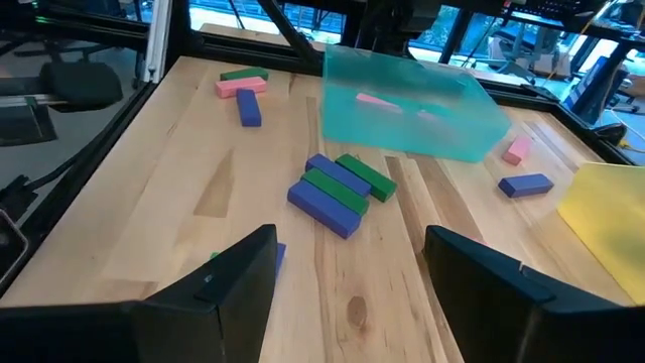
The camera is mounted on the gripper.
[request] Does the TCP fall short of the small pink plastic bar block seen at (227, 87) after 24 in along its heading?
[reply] No
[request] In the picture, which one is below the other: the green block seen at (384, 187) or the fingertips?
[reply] The fingertips
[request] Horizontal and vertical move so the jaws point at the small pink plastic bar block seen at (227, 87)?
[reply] Left 6.2 in, then up 0.7 in
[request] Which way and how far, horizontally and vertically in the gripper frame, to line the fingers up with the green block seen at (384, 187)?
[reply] Right 2.0 in, then down 3.1 in
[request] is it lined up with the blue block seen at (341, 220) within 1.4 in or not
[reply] No
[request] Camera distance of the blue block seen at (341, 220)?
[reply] 12.4 in
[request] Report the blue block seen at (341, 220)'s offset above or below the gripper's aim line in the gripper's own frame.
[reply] Down 3.5 in
